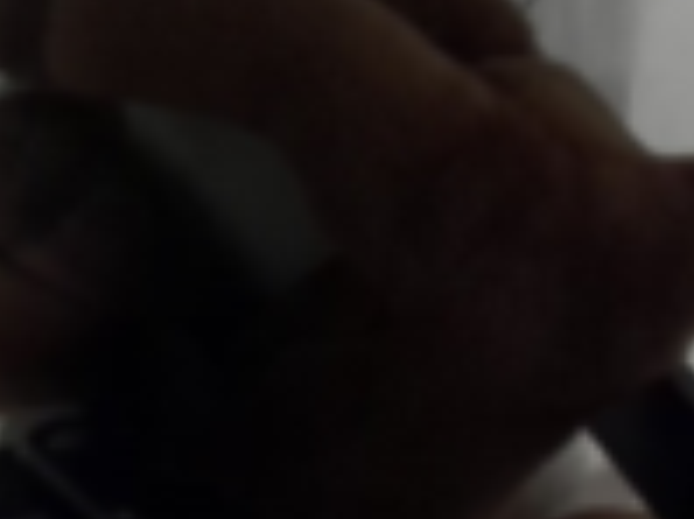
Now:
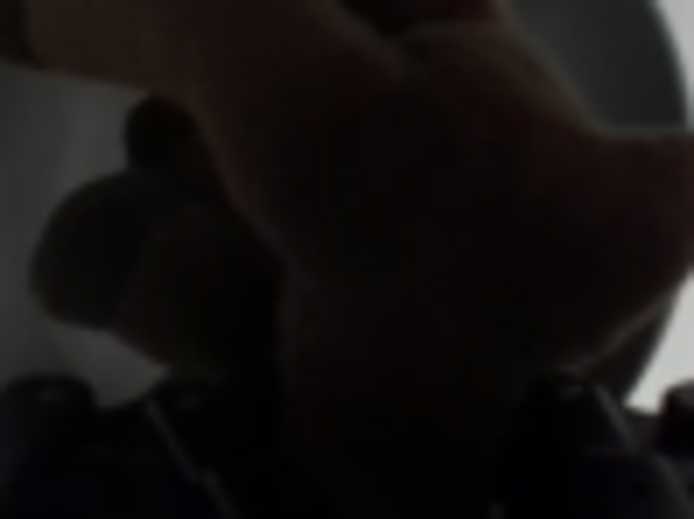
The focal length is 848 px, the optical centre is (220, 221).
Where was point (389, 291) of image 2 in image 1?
moved
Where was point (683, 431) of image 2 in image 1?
on the gripper
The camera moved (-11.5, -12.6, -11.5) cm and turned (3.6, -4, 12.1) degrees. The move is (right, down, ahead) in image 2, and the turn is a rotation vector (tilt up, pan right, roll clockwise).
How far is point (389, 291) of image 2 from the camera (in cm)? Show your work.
Same point in image 1: it moved, so can't triangulate
Depth by eye ≈ 11.2 cm
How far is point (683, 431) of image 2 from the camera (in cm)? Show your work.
Same point in image 1: it moves with the camera, so can't triangulate
Depth by eye ≈ 11.5 cm
